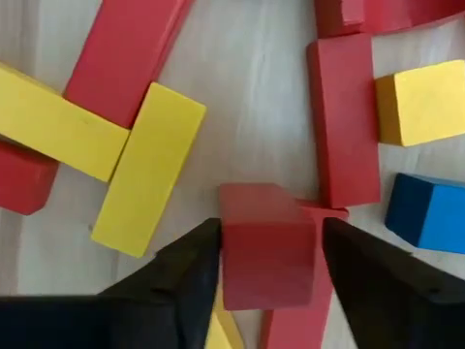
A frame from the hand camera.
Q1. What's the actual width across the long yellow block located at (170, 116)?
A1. 2.5 cm

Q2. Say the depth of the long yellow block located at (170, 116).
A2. 13.3 cm

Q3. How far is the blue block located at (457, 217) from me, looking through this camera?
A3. 13.6 cm

